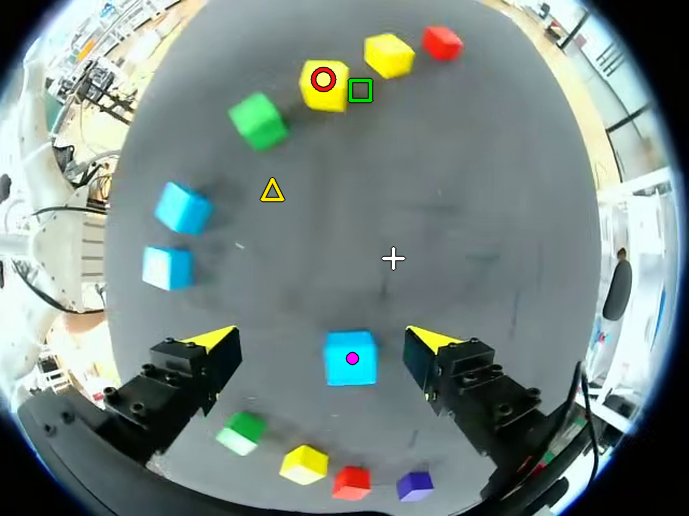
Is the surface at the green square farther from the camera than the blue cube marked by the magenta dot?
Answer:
yep
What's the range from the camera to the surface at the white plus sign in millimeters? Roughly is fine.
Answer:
approximately 160 mm
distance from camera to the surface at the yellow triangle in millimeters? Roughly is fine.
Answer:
approximately 168 mm
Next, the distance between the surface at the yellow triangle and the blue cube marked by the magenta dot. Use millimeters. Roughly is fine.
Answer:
approximately 134 mm
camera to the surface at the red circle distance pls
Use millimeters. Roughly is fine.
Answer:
approximately 136 mm
